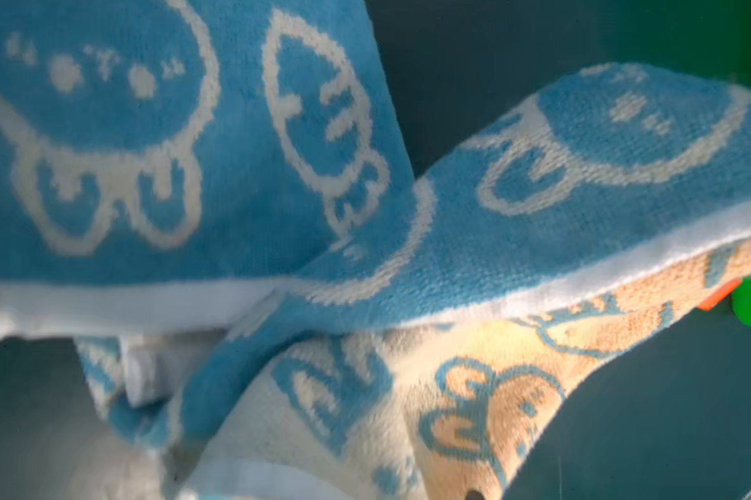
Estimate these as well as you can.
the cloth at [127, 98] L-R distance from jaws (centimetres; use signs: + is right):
-7.2
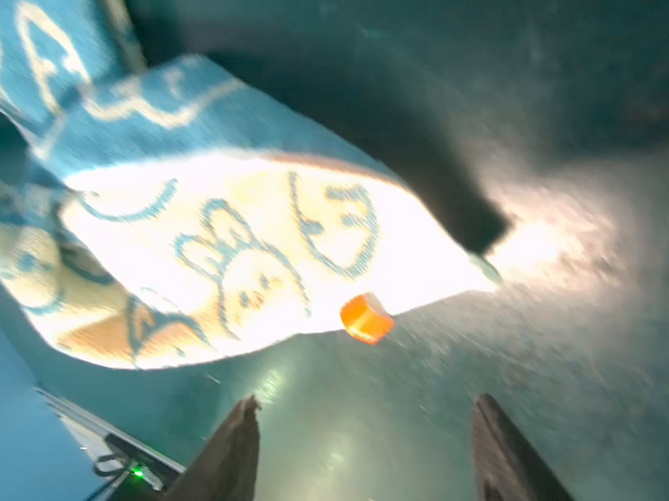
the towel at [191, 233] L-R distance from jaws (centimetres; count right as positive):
-6.8
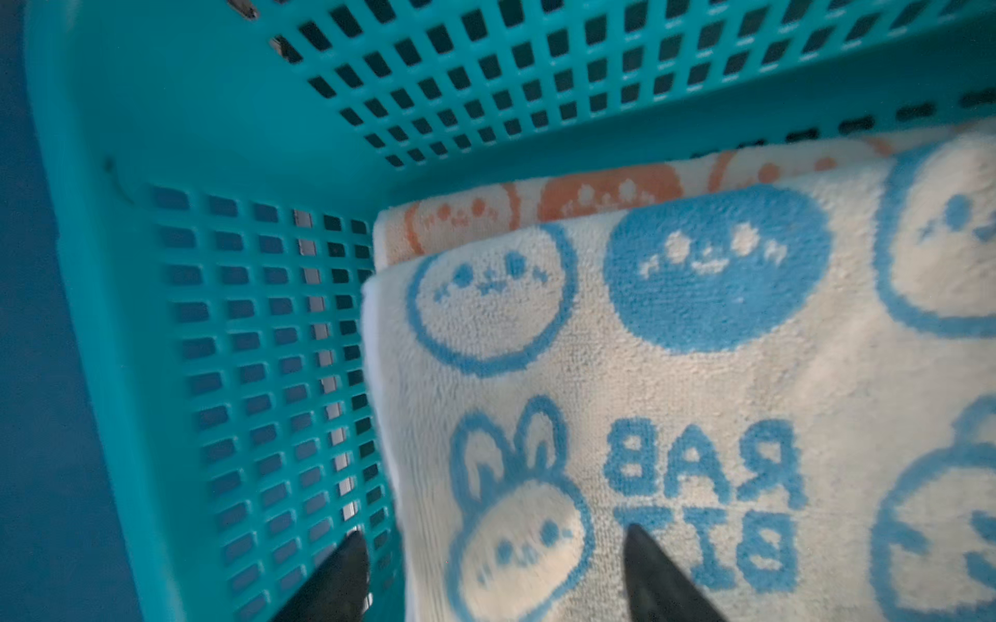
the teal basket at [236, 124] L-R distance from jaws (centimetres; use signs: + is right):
-7.7
